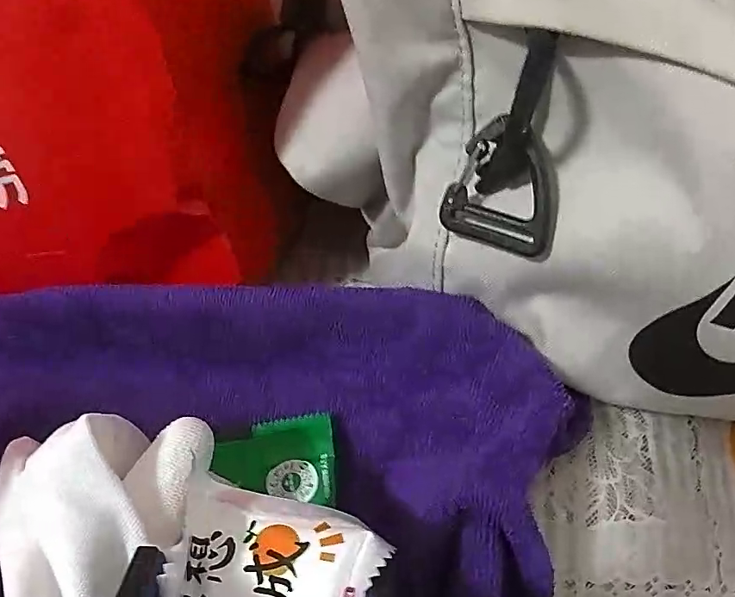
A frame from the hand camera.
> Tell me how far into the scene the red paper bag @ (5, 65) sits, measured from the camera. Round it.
12 centimetres or so.
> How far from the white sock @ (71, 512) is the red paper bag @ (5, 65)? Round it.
13 centimetres
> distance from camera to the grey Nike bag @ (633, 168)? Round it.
About 13 centimetres from the camera.
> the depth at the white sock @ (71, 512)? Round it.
It's 10 centimetres away.
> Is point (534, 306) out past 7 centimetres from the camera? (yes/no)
yes
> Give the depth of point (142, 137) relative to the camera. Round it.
I'd say 15 centimetres.
